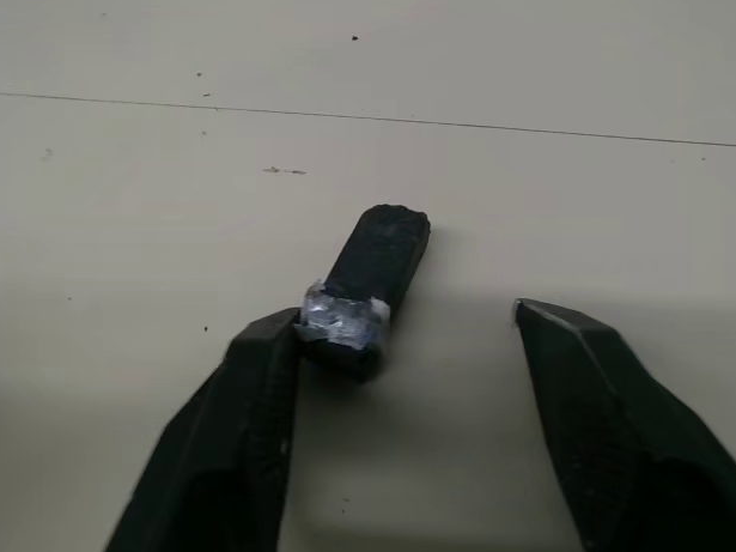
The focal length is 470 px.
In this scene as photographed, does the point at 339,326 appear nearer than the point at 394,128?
Yes

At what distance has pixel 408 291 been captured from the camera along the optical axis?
0.382 ft

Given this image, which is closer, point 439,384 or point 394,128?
point 439,384

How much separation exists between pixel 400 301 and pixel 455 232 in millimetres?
30

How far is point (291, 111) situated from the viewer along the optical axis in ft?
0.523

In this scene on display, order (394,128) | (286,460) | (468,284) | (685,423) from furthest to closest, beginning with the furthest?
(394,128), (468,284), (286,460), (685,423)

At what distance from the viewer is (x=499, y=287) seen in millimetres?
116

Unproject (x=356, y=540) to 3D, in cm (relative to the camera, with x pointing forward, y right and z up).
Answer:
(8.6, -0.2, -4.8)

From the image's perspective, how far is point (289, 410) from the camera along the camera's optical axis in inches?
3.39

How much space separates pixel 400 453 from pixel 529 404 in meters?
0.029

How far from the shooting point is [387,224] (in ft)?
0.355

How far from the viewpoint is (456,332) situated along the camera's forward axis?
110 mm

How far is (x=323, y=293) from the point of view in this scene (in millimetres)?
97

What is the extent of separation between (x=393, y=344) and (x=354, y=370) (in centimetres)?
1.7

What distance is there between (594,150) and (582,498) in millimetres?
110

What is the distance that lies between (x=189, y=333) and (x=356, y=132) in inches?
3.24

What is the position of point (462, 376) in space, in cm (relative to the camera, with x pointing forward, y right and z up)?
(10.3, 2.1, -2.2)

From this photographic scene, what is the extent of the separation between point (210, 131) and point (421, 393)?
0.112 m

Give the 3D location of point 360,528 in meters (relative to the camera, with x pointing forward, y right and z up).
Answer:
(0.087, -0.001, -0.047)

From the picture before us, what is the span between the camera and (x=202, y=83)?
0.558 ft

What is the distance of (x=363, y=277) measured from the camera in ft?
0.328

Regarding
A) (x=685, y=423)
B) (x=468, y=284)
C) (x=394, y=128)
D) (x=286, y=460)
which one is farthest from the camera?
(x=394, y=128)
